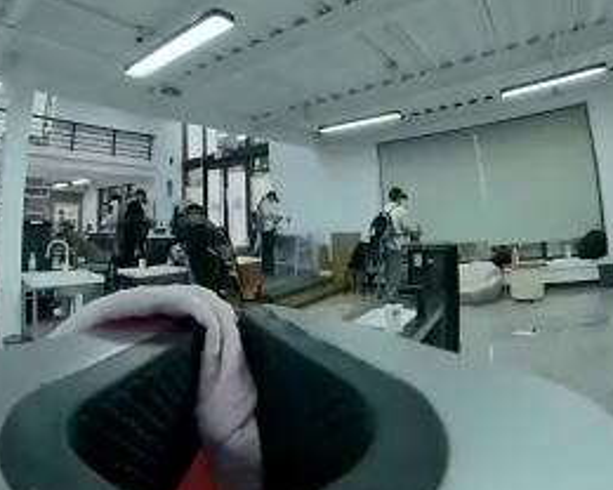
Prompt: Find the distance between the spot at pixel (x=439, y=262) and the camera. In m, please.
Response: 2.94 m

Prompt: The spot at pixel (x=161, y=161) or the spot at pixel (x=29, y=229), farther from camera?
Response: the spot at pixel (x=161, y=161)

Prompt: What distance separates the spot at pixel (x=496, y=338) from the camera? In m, please.
Response: 3.78 m

Prompt: What's the distance from my viewpoint to the spot at pixel (x=465, y=201)? In m, please.
Response: 5.39 m

Prompt: What depth does the camera see the spot at pixel (x=555, y=163) at? In m, please.
Response: 4.70 m

